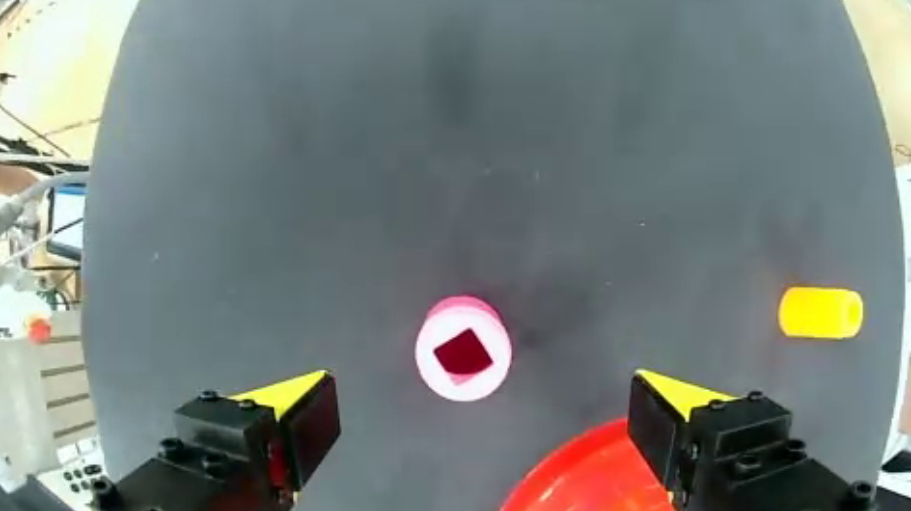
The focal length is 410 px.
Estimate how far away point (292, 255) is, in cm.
19.0
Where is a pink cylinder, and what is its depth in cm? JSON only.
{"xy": [464, 349], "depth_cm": 14.2}
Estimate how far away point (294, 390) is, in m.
0.091
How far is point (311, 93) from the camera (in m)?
0.201
